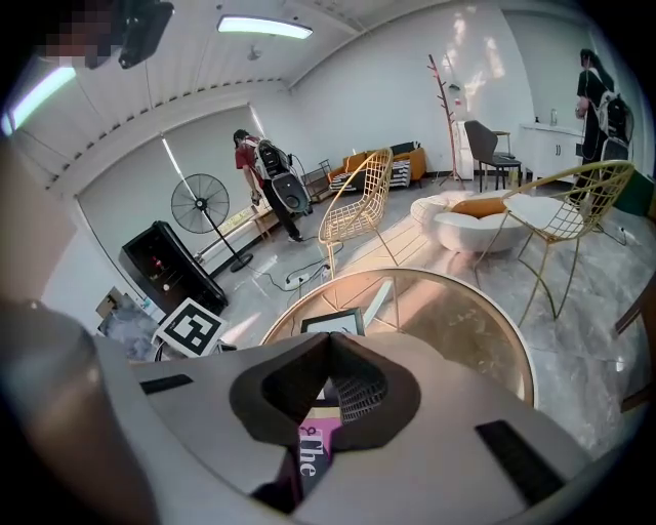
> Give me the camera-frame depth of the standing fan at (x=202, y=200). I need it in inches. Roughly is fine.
67 in.
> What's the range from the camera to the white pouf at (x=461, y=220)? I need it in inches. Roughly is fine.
26 in.
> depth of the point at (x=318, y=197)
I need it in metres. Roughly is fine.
3.42 m.
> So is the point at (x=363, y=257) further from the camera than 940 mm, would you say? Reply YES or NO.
YES.
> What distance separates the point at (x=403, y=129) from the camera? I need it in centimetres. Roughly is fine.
205 cm.
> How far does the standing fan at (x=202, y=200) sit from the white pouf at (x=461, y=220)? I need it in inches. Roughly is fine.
107 in.
